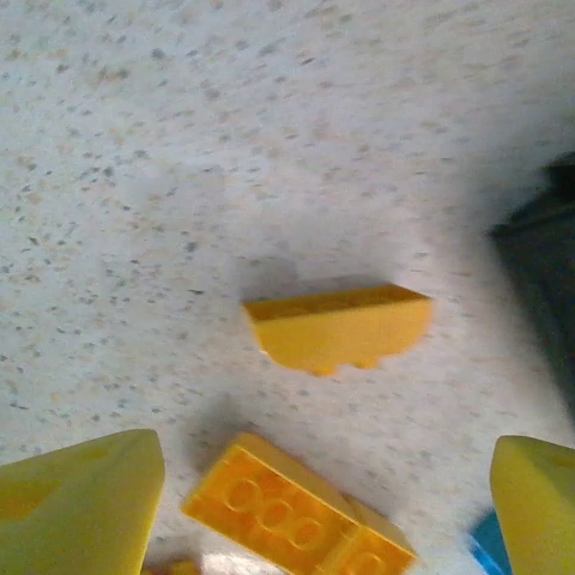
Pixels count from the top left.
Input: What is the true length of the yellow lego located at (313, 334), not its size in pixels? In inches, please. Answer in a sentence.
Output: It's 2.3 inches long.
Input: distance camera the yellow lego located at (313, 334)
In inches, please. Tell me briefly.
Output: Roughly 6.1 inches.
